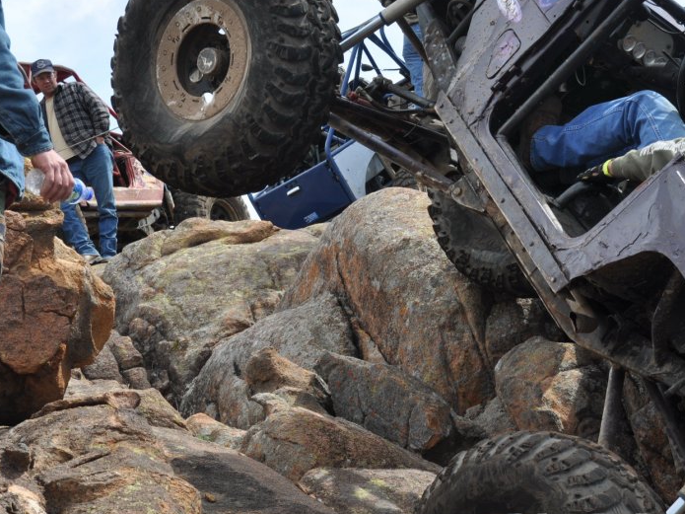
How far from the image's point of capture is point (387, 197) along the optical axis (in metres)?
8.19

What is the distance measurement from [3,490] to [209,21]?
7.38ft

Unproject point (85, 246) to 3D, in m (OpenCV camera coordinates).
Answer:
(-2.06, -0.09, 9.97)

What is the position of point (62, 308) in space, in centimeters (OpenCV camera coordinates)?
(-124, 23, 552)

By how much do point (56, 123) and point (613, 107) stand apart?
7.28 meters

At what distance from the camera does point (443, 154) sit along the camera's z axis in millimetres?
5685

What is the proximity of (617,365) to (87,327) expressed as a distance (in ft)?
8.67

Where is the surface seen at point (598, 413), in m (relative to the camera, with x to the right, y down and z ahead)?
(1.17, 0.72, 5.62)

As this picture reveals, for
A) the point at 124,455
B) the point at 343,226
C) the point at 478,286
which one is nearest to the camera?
the point at 124,455

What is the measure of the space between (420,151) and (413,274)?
164cm

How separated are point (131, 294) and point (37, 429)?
506cm

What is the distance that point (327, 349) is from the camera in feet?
24.7

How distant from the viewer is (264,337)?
793 cm

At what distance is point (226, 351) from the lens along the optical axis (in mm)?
8045

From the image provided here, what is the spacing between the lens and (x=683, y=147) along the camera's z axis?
3726mm

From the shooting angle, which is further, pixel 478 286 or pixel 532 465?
pixel 478 286

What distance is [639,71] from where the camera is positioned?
15.7 feet

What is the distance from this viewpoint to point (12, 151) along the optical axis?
3428mm

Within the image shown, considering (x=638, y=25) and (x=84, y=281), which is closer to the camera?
(x=638, y=25)

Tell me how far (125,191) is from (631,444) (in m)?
8.91

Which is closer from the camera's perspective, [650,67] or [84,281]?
[650,67]

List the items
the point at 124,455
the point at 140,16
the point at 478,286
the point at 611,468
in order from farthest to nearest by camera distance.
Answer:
the point at 478,286 → the point at 140,16 → the point at 124,455 → the point at 611,468

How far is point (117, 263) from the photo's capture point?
1051 centimetres
